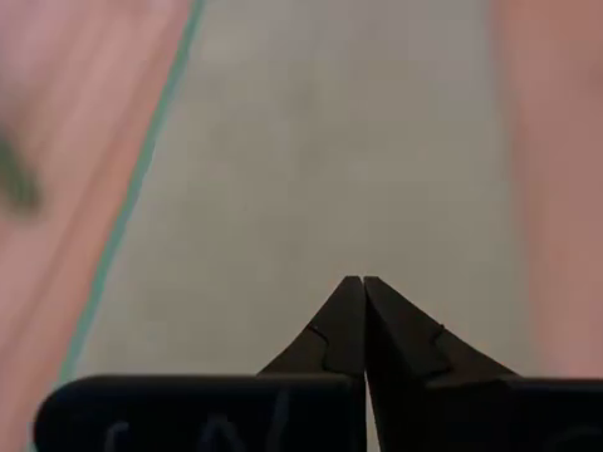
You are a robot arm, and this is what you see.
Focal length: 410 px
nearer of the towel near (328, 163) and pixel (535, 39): the towel near (328, 163)
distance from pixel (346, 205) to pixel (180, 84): 117 mm
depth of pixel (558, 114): 206 mm
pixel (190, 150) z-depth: 206 mm
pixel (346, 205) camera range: 187 mm
